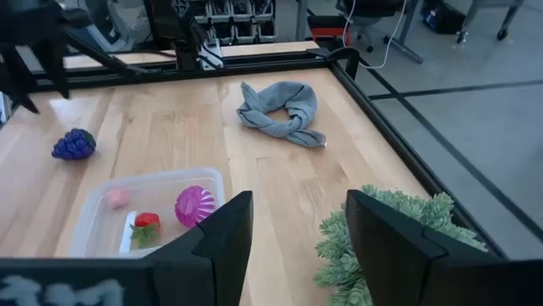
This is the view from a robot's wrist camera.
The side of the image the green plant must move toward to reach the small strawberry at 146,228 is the left.
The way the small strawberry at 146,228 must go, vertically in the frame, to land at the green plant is down.
